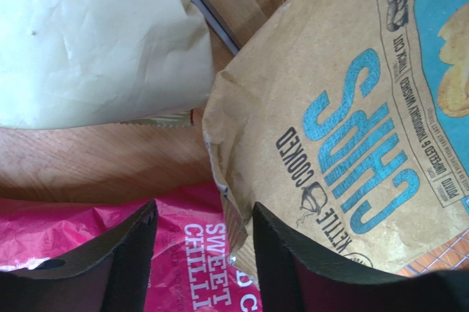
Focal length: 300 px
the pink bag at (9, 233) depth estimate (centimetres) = 14.1
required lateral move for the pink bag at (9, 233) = left
